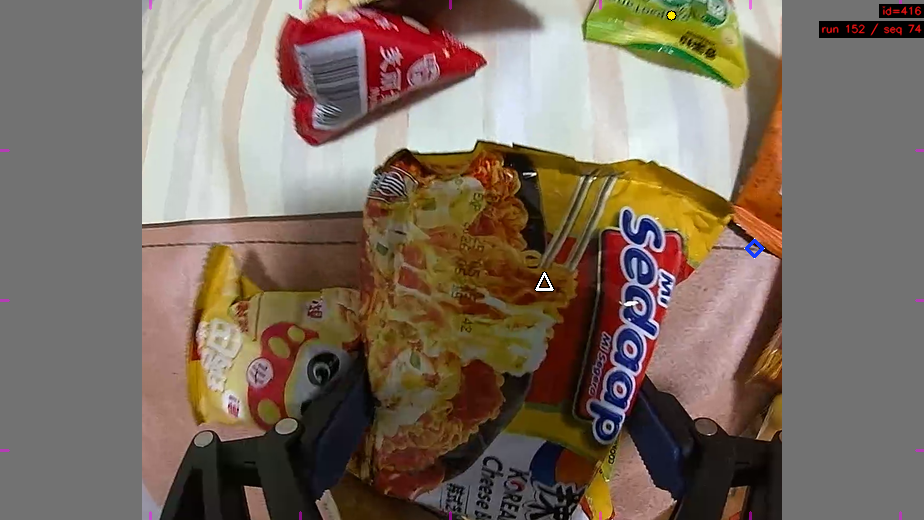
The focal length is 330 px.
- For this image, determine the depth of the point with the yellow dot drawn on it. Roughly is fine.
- About 82 mm.
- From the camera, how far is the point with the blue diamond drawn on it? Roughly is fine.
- About 89 mm.
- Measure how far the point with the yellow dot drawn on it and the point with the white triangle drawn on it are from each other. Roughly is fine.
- About 121 mm.
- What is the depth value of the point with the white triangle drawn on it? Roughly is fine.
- About 82 mm.
